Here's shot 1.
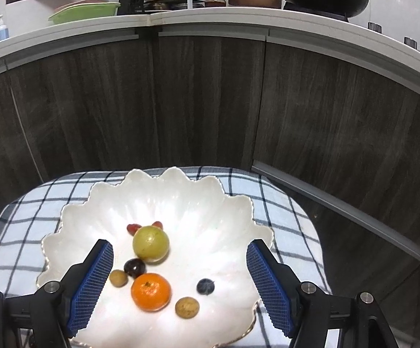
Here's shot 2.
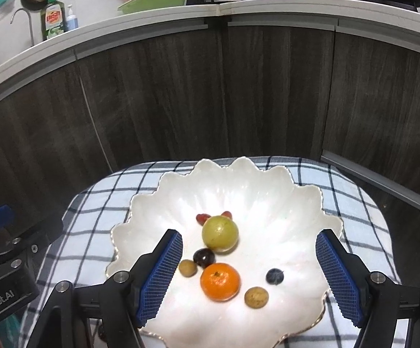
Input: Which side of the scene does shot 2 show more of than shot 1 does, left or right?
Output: Left.
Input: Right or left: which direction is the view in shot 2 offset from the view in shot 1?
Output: Left.
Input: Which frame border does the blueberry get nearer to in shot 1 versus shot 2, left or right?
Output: Left.
